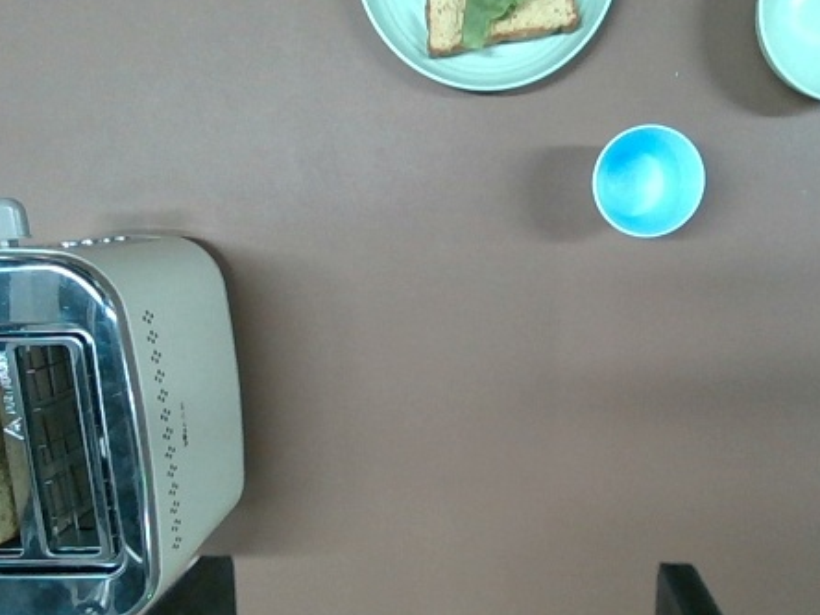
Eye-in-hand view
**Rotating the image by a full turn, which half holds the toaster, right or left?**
Left.

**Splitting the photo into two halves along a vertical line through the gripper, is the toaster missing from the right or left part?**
Right.

